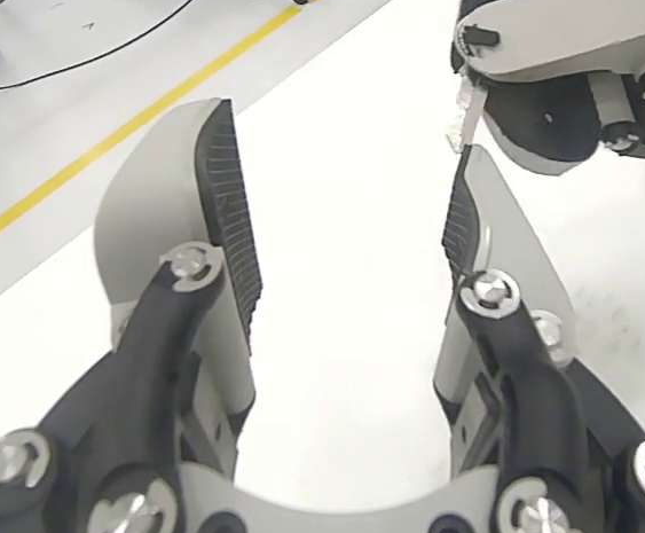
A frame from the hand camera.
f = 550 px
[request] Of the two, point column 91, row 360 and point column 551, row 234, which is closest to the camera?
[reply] Point column 551, row 234
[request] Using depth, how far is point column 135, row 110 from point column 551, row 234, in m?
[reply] Approximately 1.93m
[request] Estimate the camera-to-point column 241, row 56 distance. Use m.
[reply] Approximately 1.95m
